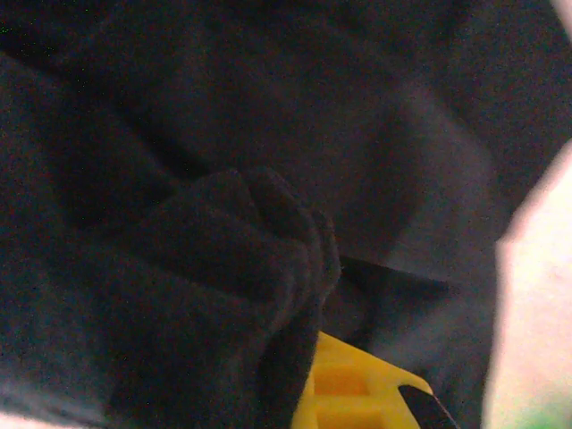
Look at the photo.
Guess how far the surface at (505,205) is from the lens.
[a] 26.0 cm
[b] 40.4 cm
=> a
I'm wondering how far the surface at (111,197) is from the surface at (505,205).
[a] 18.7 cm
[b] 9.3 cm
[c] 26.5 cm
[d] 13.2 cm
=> c
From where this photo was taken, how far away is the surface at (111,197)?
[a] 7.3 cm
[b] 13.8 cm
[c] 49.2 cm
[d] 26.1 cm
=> b
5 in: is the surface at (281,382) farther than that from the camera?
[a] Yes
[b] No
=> b
